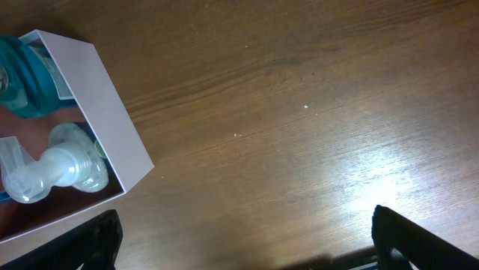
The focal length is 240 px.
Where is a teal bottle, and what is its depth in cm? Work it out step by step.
Location: (35, 94)
Edge pixels: (37, 47), (37, 116)
Apparent size = 116 - 47 = 69 px
True size: about 6.8 cm
Depth = focal length * true size / apparent size = 240 * 6.8 / 69 = 23.7 cm
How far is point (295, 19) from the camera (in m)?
0.319
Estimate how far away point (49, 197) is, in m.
0.377
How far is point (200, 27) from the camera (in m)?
0.323
